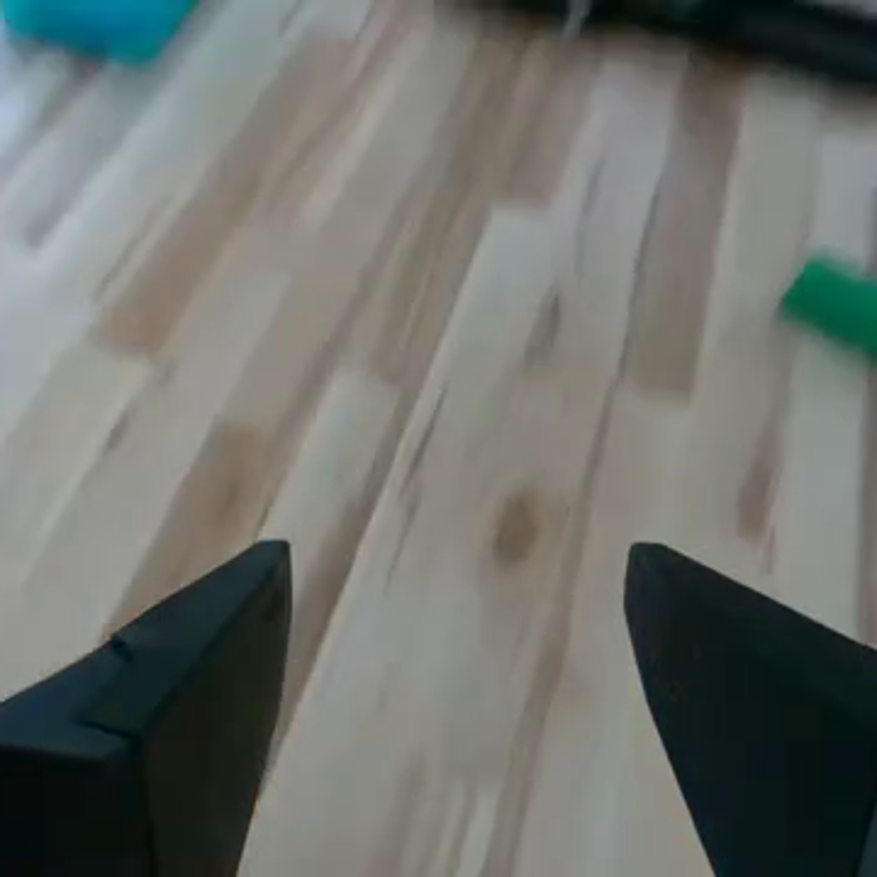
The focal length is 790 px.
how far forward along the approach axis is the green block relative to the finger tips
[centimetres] 32.1
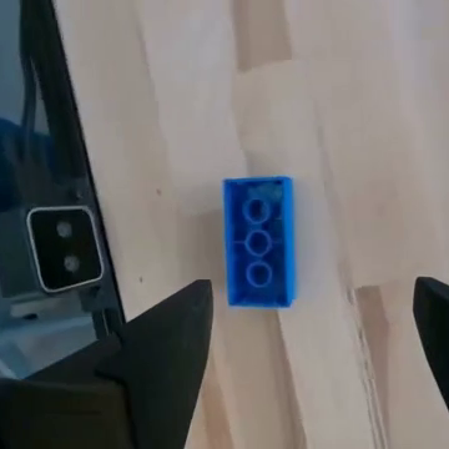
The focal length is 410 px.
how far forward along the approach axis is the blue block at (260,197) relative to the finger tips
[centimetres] 9.8
